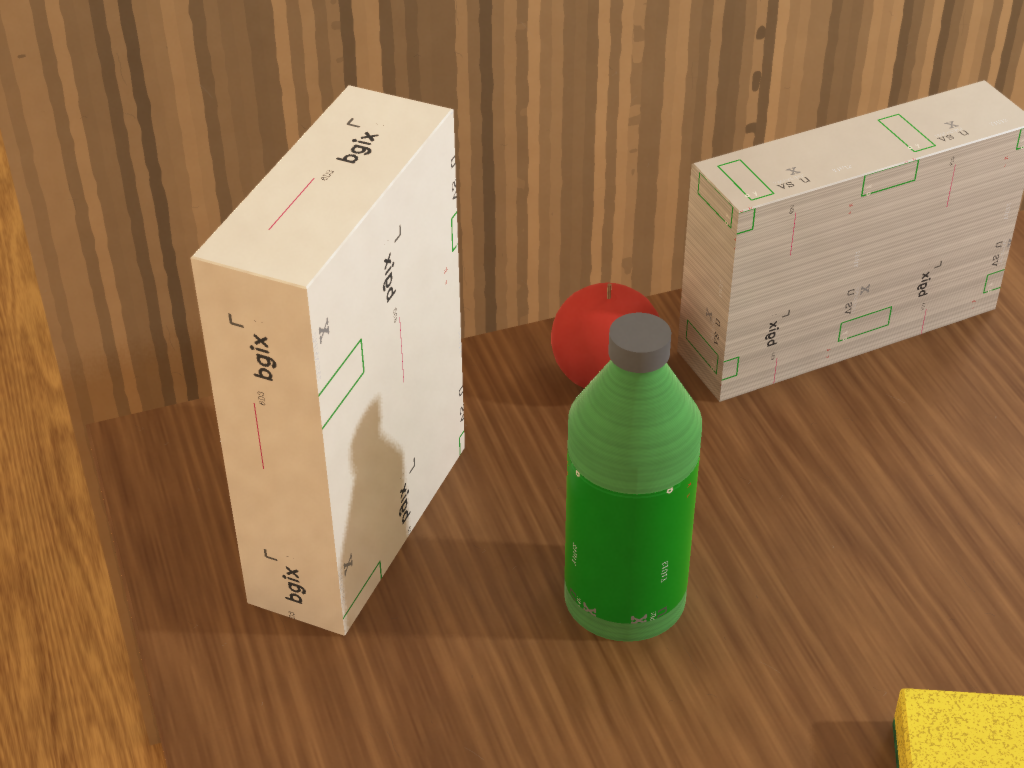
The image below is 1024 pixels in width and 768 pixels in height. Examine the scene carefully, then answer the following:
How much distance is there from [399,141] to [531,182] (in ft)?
1.907

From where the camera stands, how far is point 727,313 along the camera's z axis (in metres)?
1.026

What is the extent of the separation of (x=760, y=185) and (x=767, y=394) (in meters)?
0.149

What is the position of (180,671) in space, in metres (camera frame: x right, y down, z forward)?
(-0.178, 0.154, 0.917)

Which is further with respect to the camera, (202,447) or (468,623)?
(202,447)

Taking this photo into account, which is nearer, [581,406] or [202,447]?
[581,406]

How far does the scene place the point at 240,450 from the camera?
34.12 inches

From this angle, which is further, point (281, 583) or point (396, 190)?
point (281, 583)

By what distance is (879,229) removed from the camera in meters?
1.037

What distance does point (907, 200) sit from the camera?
1032mm

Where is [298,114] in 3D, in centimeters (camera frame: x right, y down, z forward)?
(-16.4, -20.7, 131.5)

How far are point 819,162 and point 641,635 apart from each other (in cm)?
30.1

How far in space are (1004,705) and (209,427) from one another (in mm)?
496

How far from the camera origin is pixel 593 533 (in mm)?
884

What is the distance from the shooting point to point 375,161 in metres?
0.846

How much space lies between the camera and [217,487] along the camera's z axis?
102.0 cm

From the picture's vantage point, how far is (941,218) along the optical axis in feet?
3.466
